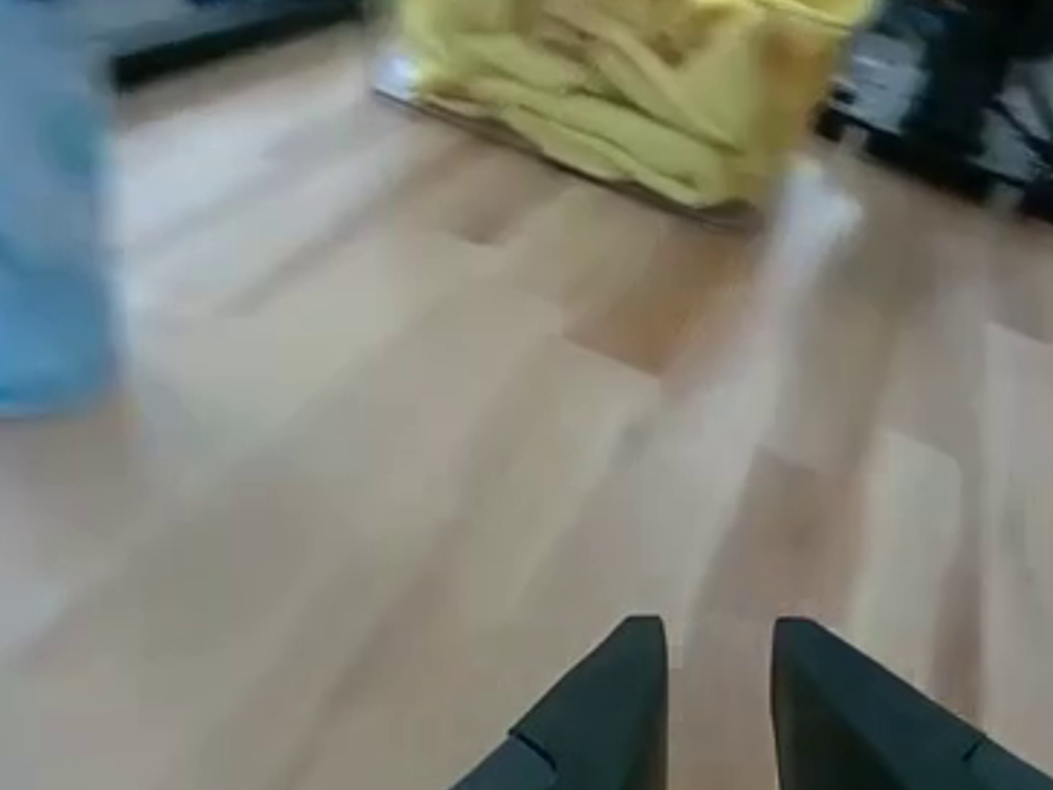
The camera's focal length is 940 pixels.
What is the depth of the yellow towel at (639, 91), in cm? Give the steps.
Real span ≈ 20.7 cm
Opposite edges: (420, 91), (825, 91)
Span in the image = 825 − 420 = 405 px
Distance = focal length × real span ÷ span in the image = 940 × 20.7 ÷ 405 = 48.0 cm
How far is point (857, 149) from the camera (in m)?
0.645
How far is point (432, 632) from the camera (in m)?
0.238
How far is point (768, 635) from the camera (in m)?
0.269
